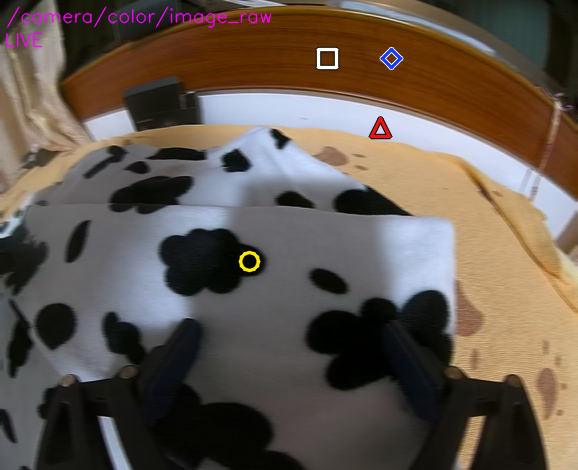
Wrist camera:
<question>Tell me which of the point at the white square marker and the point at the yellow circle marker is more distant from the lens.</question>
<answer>the point at the white square marker</answer>
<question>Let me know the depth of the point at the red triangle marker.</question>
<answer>~0.277 m</answer>
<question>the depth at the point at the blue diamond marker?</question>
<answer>~0.201 m</answer>
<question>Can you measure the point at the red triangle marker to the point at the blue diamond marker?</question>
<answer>~0.098 m</answer>
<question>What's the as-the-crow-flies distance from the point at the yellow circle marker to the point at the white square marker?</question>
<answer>~0.250 m</answer>
